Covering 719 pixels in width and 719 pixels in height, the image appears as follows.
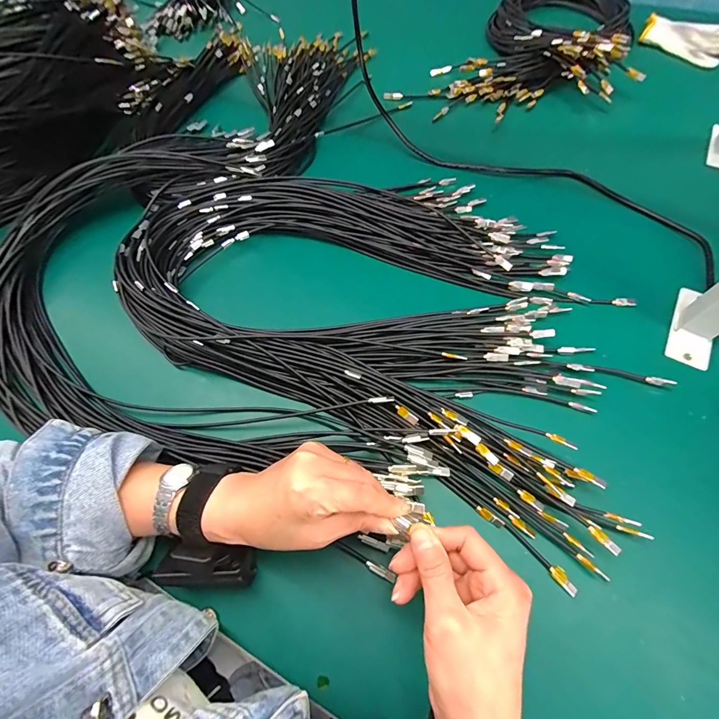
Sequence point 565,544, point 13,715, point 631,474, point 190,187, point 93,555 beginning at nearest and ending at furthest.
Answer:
point 13,715, point 93,555, point 565,544, point 631,474, point 190,187

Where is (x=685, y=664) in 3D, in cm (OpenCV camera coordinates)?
(23.7, 22.1, 26.5)

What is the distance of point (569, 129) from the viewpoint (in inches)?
22.53

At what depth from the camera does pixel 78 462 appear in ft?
0.90

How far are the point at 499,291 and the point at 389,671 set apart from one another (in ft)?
1.23

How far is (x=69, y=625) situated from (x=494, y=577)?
0.24m

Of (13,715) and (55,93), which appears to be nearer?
(13,715)

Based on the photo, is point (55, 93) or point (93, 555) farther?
point (55, 93)

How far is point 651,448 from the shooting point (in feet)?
1.12

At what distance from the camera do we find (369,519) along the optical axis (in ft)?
0.80

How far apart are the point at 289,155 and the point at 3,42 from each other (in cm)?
47.6

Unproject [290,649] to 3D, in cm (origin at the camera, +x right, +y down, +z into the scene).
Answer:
(-5.5, 23.1, 28.9)

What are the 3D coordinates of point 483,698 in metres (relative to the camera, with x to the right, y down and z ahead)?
(0.063, 0.172, 0.185)

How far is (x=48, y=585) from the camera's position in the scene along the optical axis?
211mm

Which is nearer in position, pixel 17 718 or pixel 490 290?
pixel 17 718

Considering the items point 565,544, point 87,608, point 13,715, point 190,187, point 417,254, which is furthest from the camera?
point 190,187

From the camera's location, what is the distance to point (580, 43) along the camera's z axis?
0.56m

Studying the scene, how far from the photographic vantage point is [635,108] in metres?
0.56

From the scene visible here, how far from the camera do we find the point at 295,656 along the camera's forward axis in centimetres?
28.6

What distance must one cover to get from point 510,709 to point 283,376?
295 mm

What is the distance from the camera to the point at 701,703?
0.841 feet

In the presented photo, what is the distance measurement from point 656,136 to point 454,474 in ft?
2.00

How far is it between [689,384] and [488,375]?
7.76 inches
